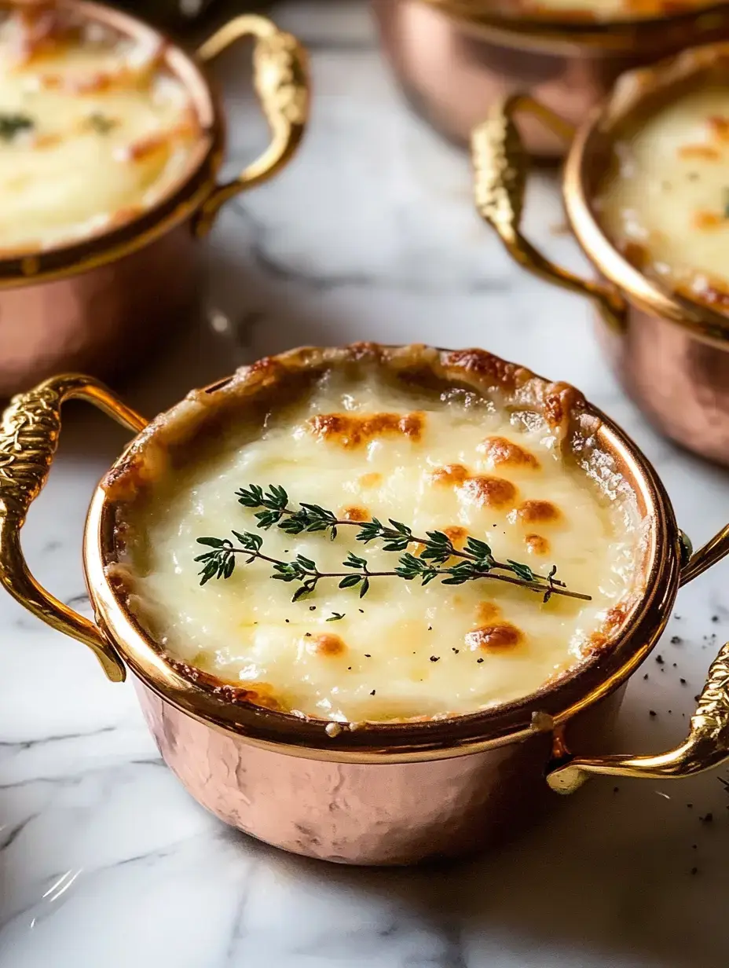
I'd like to know which is nearer the camera: the french onion soup located at [379, 534] or the ornate handle detail located at [509, 195].
1. the french onion soup
2. the ornate handle detail

1. the french onion soup

Depth of the copper bowl rim located at [427, 731] from the viewer?
1. 23 cm
2. 37 cm
3. 15 cm

2. 37 cm

Looking at this photo, what's the depth of the thyme sprig located at [357, 566]?
1. 75 cm
2. 21 cm
3. 40 cm
4. 11 cm

3. 40 cm

Estimate depth: the surface at [42, 762].
1. 44 cm
2. 21 cm

1. 44 cm

Which is the closer of the two, the surface at [188, 83] or the surface at [34, 695]?
1. the surface at [34, 695]
2. the surface at [188, 83]

1. the surface at [34, 695]

